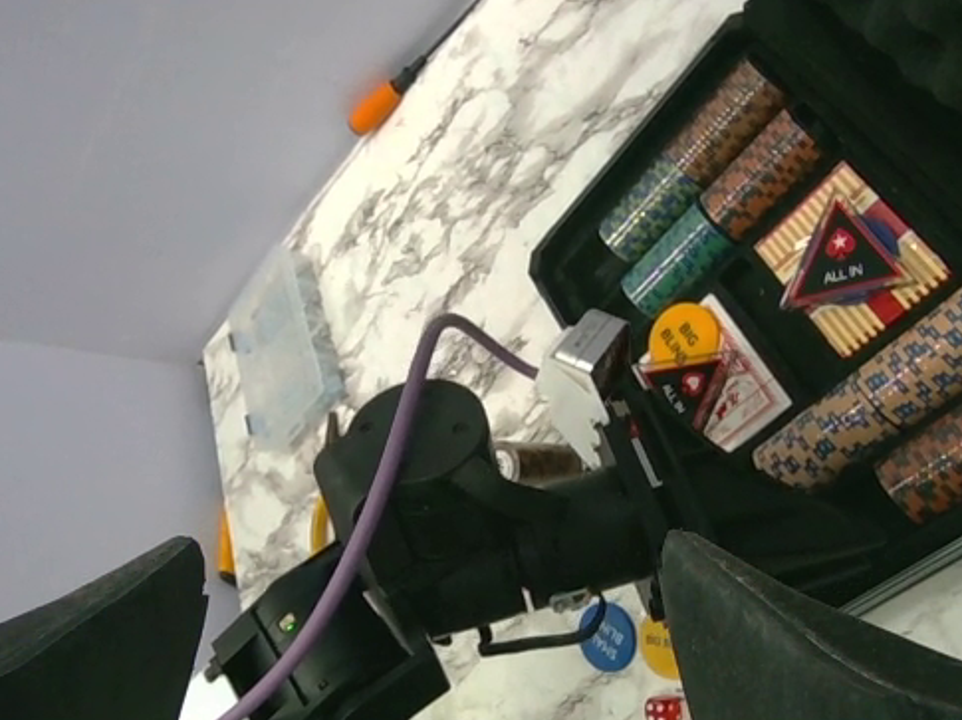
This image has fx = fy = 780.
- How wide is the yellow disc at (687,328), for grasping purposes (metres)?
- 0.045 m or so.
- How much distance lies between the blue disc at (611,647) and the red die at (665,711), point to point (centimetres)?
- Somewhere around 6.2 cm.
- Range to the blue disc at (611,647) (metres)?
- 0.550 m.
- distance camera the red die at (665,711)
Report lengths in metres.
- It's 0.501 m away.
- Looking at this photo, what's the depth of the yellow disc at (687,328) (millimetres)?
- About 487 mm.
